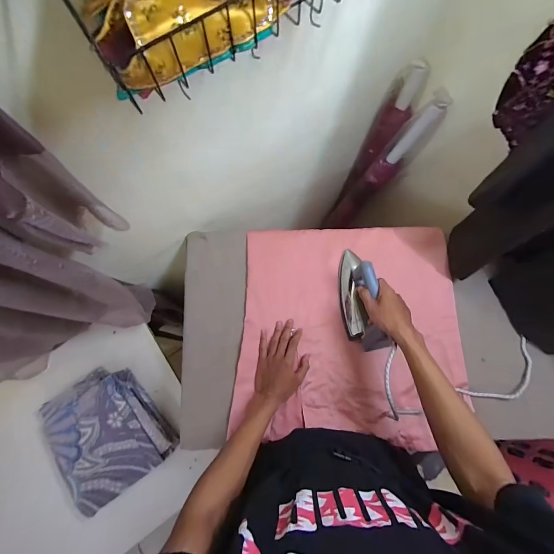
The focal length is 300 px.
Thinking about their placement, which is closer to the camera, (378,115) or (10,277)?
(10,277)

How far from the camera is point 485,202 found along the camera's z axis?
0.59 meters

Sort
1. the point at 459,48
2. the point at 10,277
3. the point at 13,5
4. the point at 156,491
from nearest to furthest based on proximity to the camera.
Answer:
the point at 13,5 < the point at 10,277 < the point at 459,48 < the point at 156,491

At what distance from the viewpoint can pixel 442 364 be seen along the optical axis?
0.64 m

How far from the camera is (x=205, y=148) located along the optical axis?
692 mm

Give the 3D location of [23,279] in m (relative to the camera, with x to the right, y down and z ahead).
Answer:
(-0.371, 0.003, 0.442)

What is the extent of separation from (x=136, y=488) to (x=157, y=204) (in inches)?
24.28

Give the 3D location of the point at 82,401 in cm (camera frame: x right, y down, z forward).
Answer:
(-44.2, 28.2, 68.7)

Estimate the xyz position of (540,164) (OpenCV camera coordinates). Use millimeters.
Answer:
(423, -181, 485)

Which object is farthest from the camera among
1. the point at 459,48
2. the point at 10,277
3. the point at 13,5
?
the point at 459,48

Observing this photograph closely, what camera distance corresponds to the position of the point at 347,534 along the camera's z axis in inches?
11.50

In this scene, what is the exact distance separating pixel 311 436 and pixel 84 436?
51.3 cm

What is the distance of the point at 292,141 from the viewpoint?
0.78 metres

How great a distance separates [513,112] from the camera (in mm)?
500

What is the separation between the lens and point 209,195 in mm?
741

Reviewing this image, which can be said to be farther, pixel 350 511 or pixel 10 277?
pixel 10 277

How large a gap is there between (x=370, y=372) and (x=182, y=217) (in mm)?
540

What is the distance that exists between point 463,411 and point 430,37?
2.315 ft

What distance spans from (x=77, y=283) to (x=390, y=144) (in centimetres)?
80.8

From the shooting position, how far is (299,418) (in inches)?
23.79

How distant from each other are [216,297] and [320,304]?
0.23m

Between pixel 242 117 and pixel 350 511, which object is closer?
pixel 350 511

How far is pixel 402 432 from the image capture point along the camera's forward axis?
0.61 m
